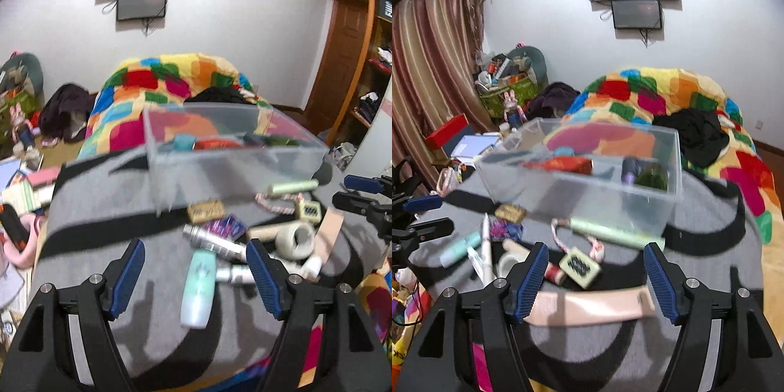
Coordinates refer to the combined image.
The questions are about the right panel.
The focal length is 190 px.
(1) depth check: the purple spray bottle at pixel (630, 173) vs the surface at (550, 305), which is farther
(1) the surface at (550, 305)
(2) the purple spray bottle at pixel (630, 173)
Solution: 2
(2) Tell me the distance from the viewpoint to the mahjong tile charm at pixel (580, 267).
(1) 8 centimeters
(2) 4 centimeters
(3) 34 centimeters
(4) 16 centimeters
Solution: 4
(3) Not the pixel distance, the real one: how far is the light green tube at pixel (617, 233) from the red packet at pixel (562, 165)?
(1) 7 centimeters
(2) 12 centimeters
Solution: 2
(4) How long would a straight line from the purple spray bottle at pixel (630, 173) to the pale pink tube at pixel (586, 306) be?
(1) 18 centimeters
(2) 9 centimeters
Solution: 1
